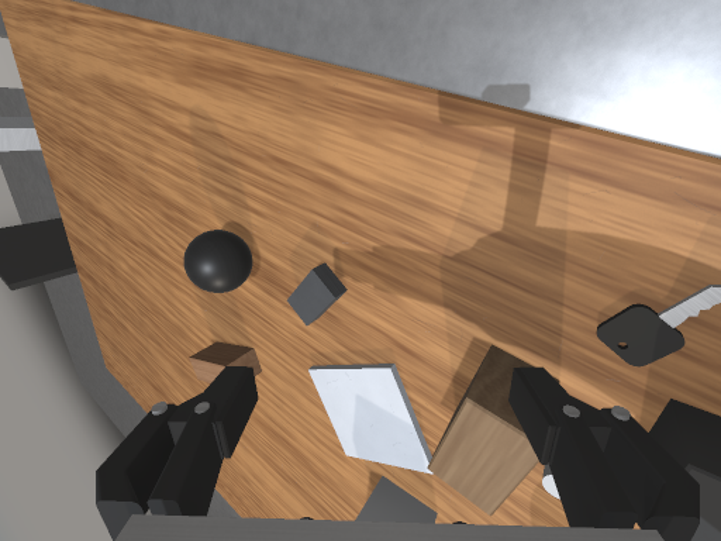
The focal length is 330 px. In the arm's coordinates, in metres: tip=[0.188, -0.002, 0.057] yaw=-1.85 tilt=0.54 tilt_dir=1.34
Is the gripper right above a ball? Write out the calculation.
Ball: at (217, 261)
Going straight down, the gripper lands at: (454, 294)
Gap right in the image ~ -0.183 m
Gap up in the image ~ 0.005 m
Image right, in the arm's axes = (cos(yaw), sin(yaw)) = (cos(-1.85), sin(-1.85)) = (-0.276, -0.961)
Image up, in the arm's axes = (-sin(yaw), cos(yaw)) = (0.961, -0.276)
Move = gap right * image right + gap up * image up = -0.183 * (-0.276, -0.961) + 0.005 * (0.961, -0.276) = (0.055, 0.174) m
Goal = tip + move = (0.188, -0.002) + (0.055, 0.174) = (0.243, 0.172) m
Distance to move = sqrt(0.055**2 + 0.174**2) = 0.182 m
Lined up (within 0.02 m)? 0.182 >= 0.02, so no
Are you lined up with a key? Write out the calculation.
Key: at (654, 327)
Going straight down, the gripper lands at: (454, 294)
Gap right in the image ~ 0.094 m
Gap up in the image ~ 0.007 m, after correcting for the viewing angle (in raw pixels, the point is below the landing spot)
Image right, in the arm's axes = (cos(yaw), sin(yaw)) = (cos(-1.85), sin(-1.85)) = (-0.276, -0.961)
Image up, in the arm's axes = (-sin(yaw), cos(yaw)) = (0.961, -0.276)
Move = gap right * image right + gap up * image up = 0.094 * (-0.276, -0.961) + 0.007 * (0.961, -0.276) = (-0.019, -0.092) m
Goal = tip + move = (0.188, -0.002) + (-0.019, -0.092) = (0.169, -0.094) m
Distance to move = sqrt((-0.019)**2 + (-0.092)**2) = 0.094 m
Lined up (within 0.02 m)? 0.094 >= 0.02, so no
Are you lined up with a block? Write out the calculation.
Block: at (486, 438)
Going straight down, the gripper lands at: (454, 294)
Gap right in the image ~ 0.038 m
Gap up in the image ~ -0.047 m
Image right, in the arm's axes = (cos(yaw), sin(yaw)) = (cos(-1.85), sin(-1.85)) = (-0.276, -0.961)
Image up, in the arm's axes = (-sin(yaw), cos(yaw)) = (0.961, -0.276)
Move = gap right * image right + gap up * image up = 0.038 * (-0.276, -0.961) + (-0.047) * (0.961, -0.276) = (-0.056, -0.024) m
Goal = tip + move = (0.188, -0.002) + (-0.056, -0.024) = (0.132, -0.026) m
Distance to move = sqrt((-0.056)**2 + (-0.024)**2) = 0.061 m
Lined up (within 0.02 m)? 0.061 >= 0.02, so no
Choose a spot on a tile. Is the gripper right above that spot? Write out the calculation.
Tile: at (372, 414)
Going straight down, the gripper lands at: (454, 294)
Gap right in the image ~ -0.061 m
Gap up in the image ~ -0.128 m
Image right, in the arm's axes = (cos(yaw), sin(yaw)) = (cos(-1.85), sin(-1.85)) = (-0.276, -0.961)
Image up, in the arm's axes = (-sin(yaw), cos(yaw)) = (0.961, -0.276)
Move = gap right * image right + gap up * image up = -0.061 * (-0.276, -0.961) + (-0.128) * (0.961, -0.276) = (-0.106, 0.094) m
Goal = tip + move = (0.188, -0.002) + (-0.106, 0.094) = (0.082, 0.092) m
Distance to move = sqrt((-0.106)**2 + 0.094**2) = 0.142 m
Lined up (within 0.02 m)? 0.142 >= 0.02, so no
